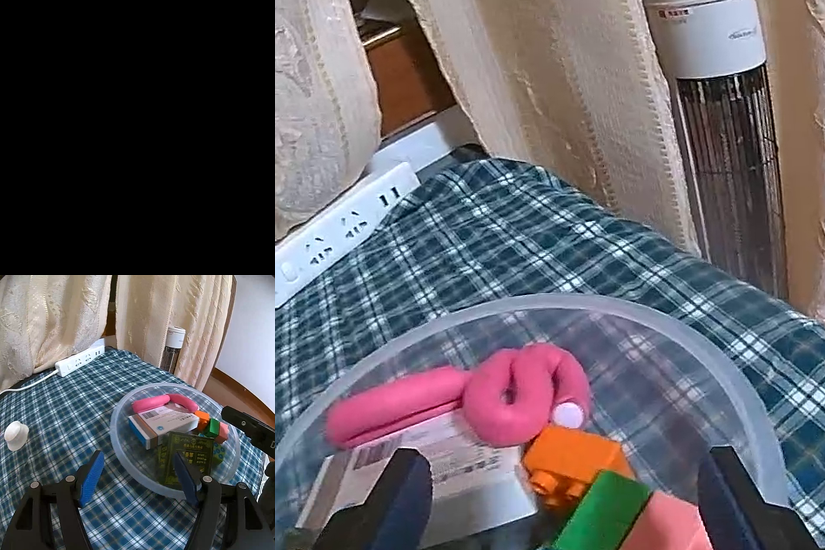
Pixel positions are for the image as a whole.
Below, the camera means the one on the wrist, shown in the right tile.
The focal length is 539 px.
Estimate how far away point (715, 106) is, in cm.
53.1
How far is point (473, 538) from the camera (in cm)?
18.9
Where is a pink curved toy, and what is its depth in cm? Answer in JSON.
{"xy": [513, 393], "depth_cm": 20.3}
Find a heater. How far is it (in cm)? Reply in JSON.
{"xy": [722, 123], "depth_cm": 54.9}
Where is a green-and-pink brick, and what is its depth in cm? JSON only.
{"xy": [644, 537], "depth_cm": 14.8}
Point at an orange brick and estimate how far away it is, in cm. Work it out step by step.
Pixel: (574, 463)
Edge pixels: (528, 483), (614, 440)
Span in the image = sqrt((614 - 528)^2 + (483 - 440)^2) = 96 px
True span ≈ 3.3 cm
Depth = focal length * true span / span in the image = 539 * 3.3 / 96 = 18.5 cm
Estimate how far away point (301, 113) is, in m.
0.372
